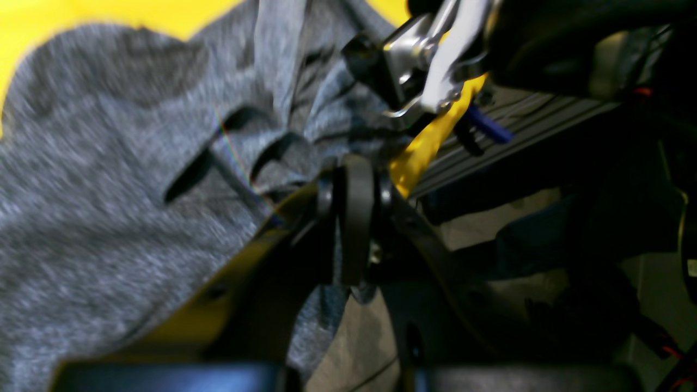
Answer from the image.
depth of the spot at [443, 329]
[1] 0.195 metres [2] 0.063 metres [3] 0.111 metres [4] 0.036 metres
2
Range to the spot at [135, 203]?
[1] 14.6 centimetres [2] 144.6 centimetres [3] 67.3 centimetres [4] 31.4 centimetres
1
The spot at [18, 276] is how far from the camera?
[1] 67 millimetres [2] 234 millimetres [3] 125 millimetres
3
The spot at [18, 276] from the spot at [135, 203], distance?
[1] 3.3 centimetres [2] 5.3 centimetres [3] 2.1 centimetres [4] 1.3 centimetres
2
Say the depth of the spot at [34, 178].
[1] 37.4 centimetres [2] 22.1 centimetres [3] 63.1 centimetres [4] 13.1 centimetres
4
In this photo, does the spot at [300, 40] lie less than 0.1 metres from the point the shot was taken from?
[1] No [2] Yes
1
